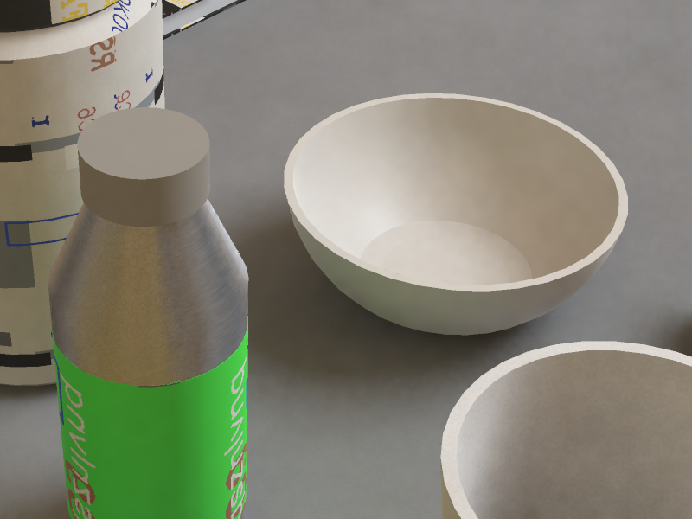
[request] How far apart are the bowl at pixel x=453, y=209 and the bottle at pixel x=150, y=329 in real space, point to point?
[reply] Approximately 21.4 centimeters.
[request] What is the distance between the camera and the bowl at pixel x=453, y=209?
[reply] Approximately 54.2 centimeters.
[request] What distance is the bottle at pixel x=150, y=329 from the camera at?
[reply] Approximately 34.8 centimeters.
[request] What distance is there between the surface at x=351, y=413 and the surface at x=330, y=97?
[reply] Approximately 18.7 centimeters.
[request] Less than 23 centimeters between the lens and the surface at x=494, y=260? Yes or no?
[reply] No.
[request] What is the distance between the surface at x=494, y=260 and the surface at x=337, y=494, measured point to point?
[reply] Approximately 12.2 centimeters.
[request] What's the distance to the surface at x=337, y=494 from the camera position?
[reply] Approximately 43.9 centimeters.
